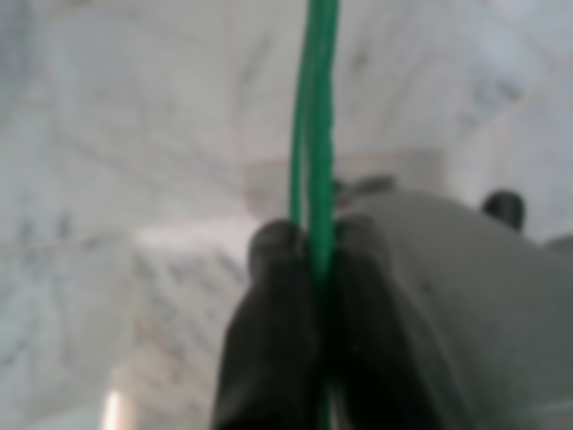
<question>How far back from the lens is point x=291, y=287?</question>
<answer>~6.6 centimeters</answer>
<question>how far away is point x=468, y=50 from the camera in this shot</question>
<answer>~56.4 centimeters</answer>
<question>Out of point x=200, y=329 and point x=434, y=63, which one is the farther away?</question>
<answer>point x=200, y=329</answer>
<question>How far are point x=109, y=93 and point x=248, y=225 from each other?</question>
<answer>~32.6 centimeters</answer>
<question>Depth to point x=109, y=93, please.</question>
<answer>~60.3 centimeters</answer>
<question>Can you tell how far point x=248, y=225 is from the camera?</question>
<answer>~62.8 centimeters</answer>
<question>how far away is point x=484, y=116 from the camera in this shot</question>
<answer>~58.5 centimeters</answer>
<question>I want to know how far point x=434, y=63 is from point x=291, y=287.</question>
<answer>~61.4 centimeters</answer>
